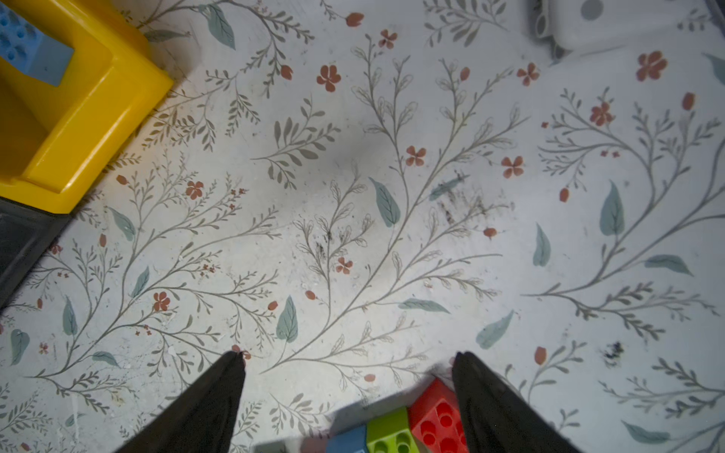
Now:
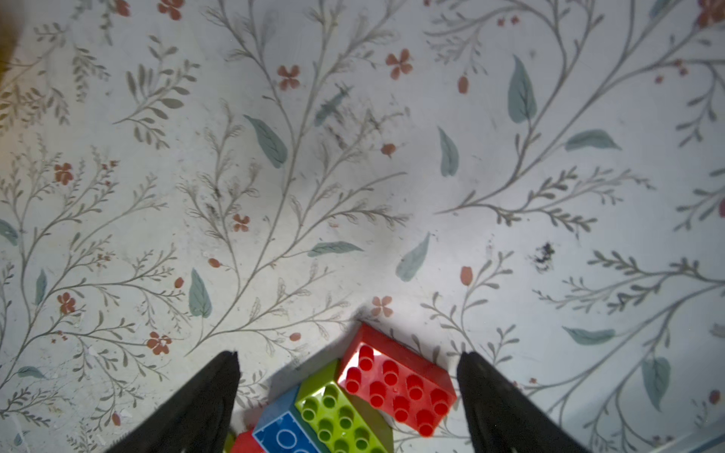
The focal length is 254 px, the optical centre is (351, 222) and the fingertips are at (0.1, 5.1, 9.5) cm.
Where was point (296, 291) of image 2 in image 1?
[381, 336]
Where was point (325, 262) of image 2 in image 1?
[413, 316]
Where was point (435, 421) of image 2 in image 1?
out of view
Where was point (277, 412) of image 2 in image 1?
[347, 449]
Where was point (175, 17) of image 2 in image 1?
[329, 89]
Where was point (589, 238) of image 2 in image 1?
[656, 345]
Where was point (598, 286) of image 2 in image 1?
[659, 390]
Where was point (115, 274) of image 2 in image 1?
[215, 285]
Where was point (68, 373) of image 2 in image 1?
[142, 366]
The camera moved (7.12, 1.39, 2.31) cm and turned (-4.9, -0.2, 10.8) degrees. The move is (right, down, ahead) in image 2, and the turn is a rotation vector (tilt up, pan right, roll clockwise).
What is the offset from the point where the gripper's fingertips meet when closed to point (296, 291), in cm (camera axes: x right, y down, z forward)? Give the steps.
Match in image 1: (381, 336)
Lens distortion: small
Without the rotation = (381, 336) rotated by (4.9, 0.2, -10.8) degrees = (399, 304)
Disparity in x = 399 - 296 = 103 px
Pixels from centre = 399 - 351 = 48 px
Depth = (focal length · move right - pixels from centre · move ahead) / disparity = (254 · 7.12 - 48 · 2.31) / 103 = (1808.48 - 110.88) / 103 = 1697.6 / 103 = 16.5 cm
Right of the camera ≈ -3.6 cm
Down from the camera ≈ 4.2 cm
From the fingertips = (right, down, depth) - fingertips = (-3.6, 4.2, 16.5) - (0.1, 5.1, 9.5) = (-3.7, -0.9, 7.0) cm
If I closed now, would that point be between the fingertips? no
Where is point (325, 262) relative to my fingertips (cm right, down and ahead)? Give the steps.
Match in image 1: (413, 316)
Lens distortion: small
Without the rotation = (413, 316) rotated by (4.9, 0.2, -10.8) degrees = (426, 279)
Disparity in x = 426 - 325 = 101 px
Pixels from centre = 426 - 351 = 75 px
Depth = (focal length · move right - pixels from centre · move ahead) / disparity = (254 · 7.12 - 75 · 2.31) / 101 = (1808.48 - 173.25) / 101 = 1635.23 / 101 = 16.2 cm
Right of the camera ≈ -1.7 cm
Down from the camera ≈ 2.4 cm
From the fingertips = (right, down, depth) - fingertips = (-1.7, 2.4, 16.2) - (0.1, 5.1, 9.5) = (-1.8, -2.7, 6.7) cm
If I closed now, would that point be between the fingertips? no
